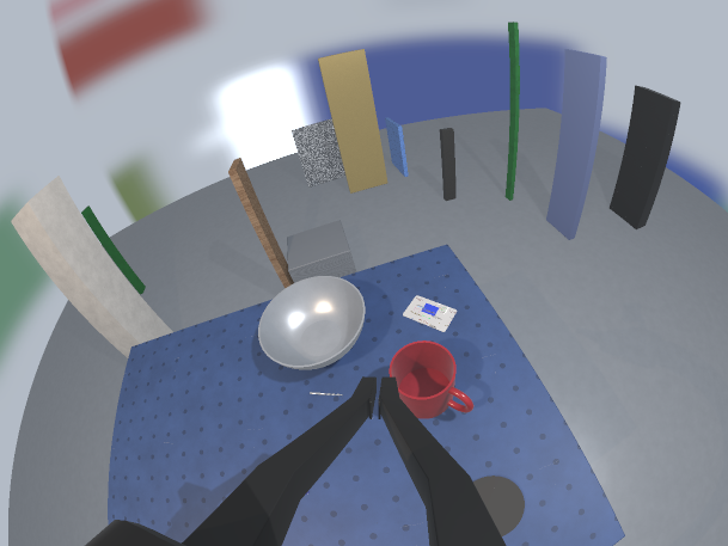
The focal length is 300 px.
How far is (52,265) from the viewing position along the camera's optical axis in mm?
921

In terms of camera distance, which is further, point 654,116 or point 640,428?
point 654,116

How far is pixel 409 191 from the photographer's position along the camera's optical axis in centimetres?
272.0

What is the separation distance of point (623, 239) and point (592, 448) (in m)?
1.719

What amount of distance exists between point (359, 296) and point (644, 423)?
62.01 inches

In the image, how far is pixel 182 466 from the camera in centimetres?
37.9

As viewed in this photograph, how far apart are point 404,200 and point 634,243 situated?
2063 millimetres

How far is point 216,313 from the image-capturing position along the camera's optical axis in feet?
6.709

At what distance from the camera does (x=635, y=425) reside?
86.2 centimetres

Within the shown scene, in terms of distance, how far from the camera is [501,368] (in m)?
0.413

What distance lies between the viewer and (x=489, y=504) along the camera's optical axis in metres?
0.272

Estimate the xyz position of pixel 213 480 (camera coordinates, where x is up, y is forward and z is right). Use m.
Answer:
(-0.333, 0.358, -0.253)

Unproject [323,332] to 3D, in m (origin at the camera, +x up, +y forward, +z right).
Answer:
(-0.109, 0.536, -0.075)

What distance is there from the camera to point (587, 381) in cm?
112.2

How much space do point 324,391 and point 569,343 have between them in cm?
145.8

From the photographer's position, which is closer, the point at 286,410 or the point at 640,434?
the point at 286,410

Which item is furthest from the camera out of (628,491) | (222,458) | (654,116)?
(654,116)
